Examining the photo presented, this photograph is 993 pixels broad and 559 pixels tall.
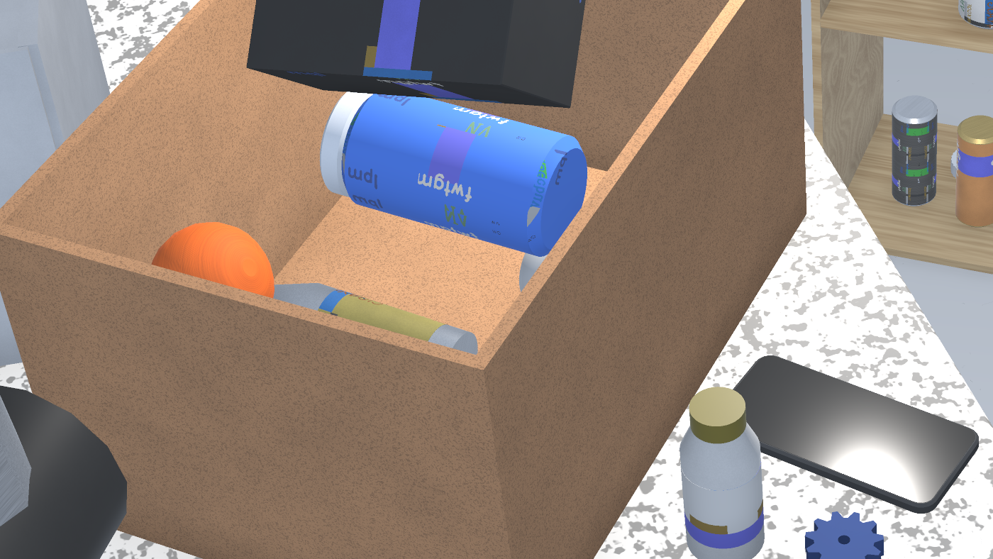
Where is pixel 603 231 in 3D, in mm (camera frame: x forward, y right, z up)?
(1292, 55, 25)

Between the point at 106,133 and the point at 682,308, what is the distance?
1.115 ft

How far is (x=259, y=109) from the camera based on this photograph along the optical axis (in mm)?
1530

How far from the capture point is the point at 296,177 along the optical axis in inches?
62.71

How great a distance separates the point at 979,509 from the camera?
1.392 metres

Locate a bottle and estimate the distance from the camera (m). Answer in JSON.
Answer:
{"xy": [721, 478], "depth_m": 1.333}

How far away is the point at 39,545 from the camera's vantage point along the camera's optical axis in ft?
3.779

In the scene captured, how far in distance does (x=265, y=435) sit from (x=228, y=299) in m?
0.096

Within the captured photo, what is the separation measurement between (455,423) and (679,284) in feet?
0.753

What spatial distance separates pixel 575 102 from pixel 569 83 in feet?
0.680

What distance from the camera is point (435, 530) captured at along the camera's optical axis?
130.0 centimetres

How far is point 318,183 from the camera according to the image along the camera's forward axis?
162.1 centimetres

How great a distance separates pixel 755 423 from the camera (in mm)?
1449

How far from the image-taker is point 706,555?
1.378 m

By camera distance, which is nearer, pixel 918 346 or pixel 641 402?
pixel 641 402

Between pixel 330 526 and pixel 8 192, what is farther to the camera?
pixel 8 192

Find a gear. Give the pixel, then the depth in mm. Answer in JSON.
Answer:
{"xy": [844, 539], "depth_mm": 1373}

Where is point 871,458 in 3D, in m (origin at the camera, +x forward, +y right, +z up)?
(1.418, 0.213, -0.102)
